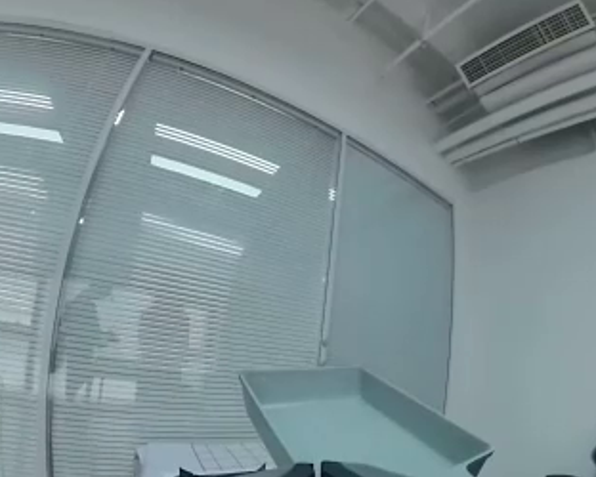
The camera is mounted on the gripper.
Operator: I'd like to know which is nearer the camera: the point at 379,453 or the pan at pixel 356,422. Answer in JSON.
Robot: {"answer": "point at 379,453"}
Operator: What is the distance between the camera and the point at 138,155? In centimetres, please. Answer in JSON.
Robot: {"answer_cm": 112.4}
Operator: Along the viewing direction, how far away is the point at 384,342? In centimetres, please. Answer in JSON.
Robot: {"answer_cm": 141.0}
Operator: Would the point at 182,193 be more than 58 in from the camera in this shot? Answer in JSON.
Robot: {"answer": false}
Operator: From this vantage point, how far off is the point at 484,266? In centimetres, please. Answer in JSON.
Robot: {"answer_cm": 182.3}
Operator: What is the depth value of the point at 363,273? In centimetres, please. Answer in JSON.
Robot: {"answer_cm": 146.5}
